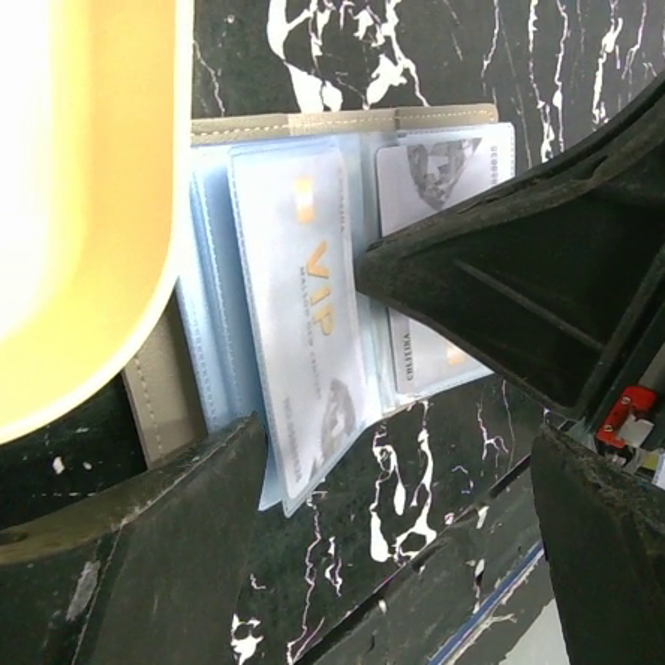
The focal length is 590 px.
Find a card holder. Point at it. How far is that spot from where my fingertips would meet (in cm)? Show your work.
Where the fingertips would meet: pixel (395, 438), depth ≈ 14.9 cm
Card holder: pixel (291, 348), depth ≈ 15.4 cm
Forward = object depth - fingertip depth = 15.4 - 14.9 = 0.5 cm
Right of the fingertips ≈ -2.7 cm
Down from the fingertips ≈ -2.3 cm
Straight-line distance = √(forward² + right² + down²) = √(0.5² + (-2.7)² + (-2.3)²) = 3.6 cm
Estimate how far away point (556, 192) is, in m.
0.137
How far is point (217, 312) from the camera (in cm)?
14.1
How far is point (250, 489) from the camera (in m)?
0.137
